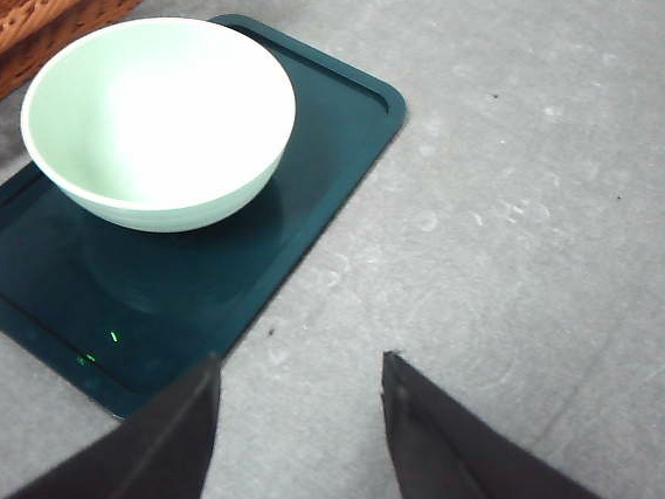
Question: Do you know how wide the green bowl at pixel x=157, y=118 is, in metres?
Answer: 0.129 m.

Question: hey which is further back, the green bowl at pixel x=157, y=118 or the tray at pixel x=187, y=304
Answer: The green bowl.

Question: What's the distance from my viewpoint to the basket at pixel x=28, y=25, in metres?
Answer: 0.295 m.

